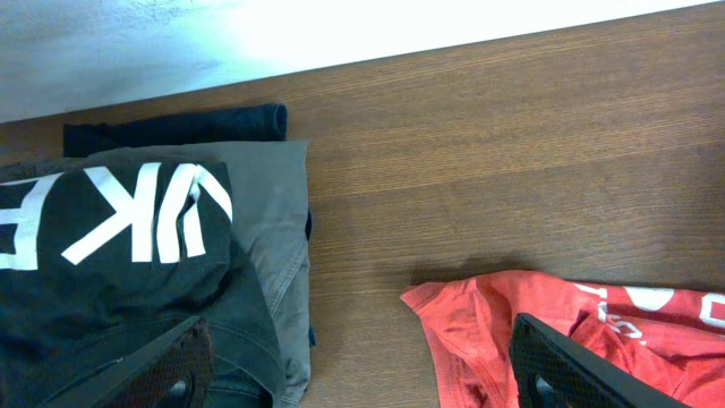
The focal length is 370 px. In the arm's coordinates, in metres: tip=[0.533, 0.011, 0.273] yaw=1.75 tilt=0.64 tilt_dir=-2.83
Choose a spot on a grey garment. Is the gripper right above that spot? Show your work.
Grey garment: at (281, 215)
Where the gripper would land: (391, 288)
Offset right in the picture ≈ -0.091 m
Offset up in the picture ≈ 0.063 m
Picture right, in the arm's axes = (cos(yaw), sin(yaw)) = (cos(1.75), sin(1.75)) = (-0.178, 0.984)
Picture up, in the arm's axes = (-sin(yaw), cos(yaw)) = (-0.984, -0.178)
Move = offset right × picture right + offset up × picture up = -0.091 × (-0.178, 0.984) + 0.063 × (-0.984, -0.178) = (-0.046, -0.101) m
Target = tip + move = (0.533, 0.011) + (-0.046, -0.101) = (0.487, -0.090) m
Distance to move = √((-0.046)² + (-0.101)²) = 0.111 m
Lined up (within 0.02 m)? 0.111 ≥ 0.02, so no
